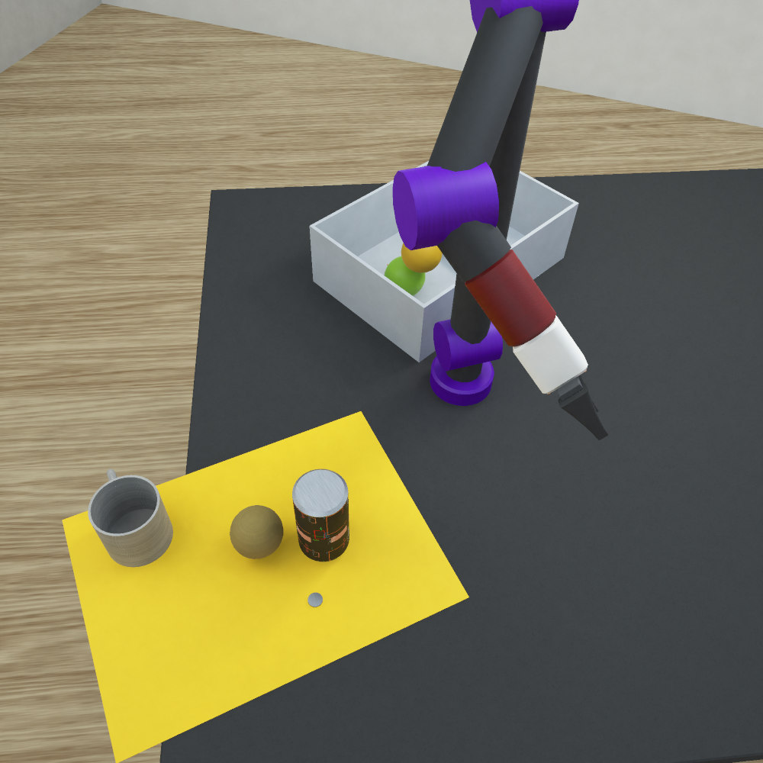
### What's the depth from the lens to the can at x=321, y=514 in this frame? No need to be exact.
825 millimeters

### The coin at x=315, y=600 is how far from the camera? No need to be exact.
882 millimeters

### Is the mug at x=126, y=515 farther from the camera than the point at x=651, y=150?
no

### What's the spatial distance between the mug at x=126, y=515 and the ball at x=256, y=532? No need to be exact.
201 millimeters

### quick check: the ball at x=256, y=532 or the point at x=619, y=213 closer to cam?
the ball at x=256, y=532

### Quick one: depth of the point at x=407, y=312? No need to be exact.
1090 millimeters

